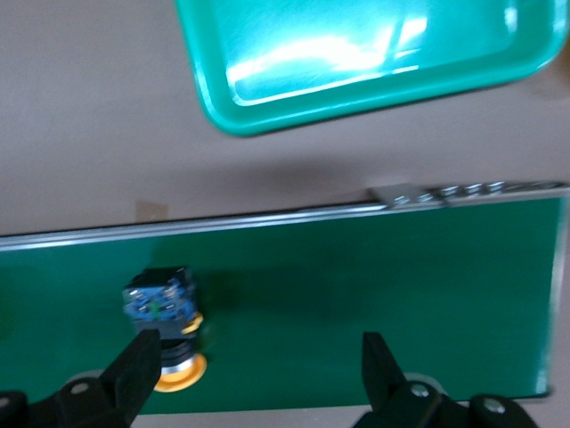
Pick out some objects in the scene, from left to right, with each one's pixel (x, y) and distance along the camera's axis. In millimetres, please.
green plastic tray: [258, 66]; 262 mm
green plastic tray: [465, 298]; 230 mm

